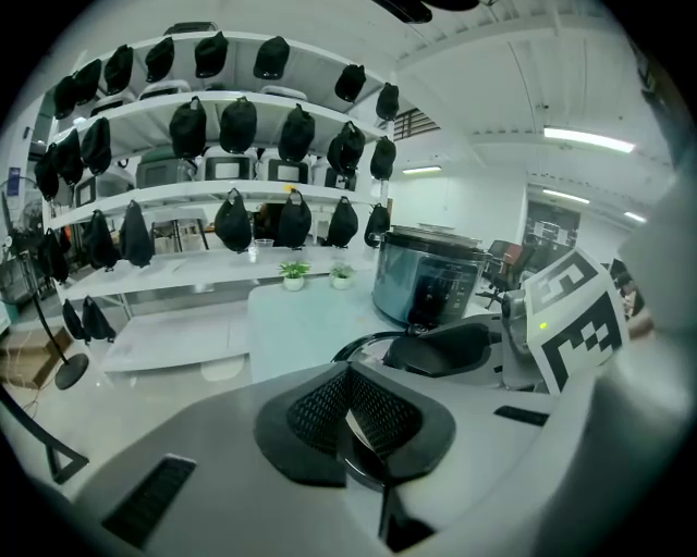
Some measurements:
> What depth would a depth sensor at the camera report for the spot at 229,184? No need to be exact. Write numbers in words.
Five hundred thirty-seven millimetres
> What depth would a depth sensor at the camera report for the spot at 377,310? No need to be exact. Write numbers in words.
Four hundred thirty-three millimetres
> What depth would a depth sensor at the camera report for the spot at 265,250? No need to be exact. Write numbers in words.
One thousand sixty-three millimetres
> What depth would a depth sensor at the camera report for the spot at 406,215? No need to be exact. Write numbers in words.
Four thousand five hundred eighteen millimetres
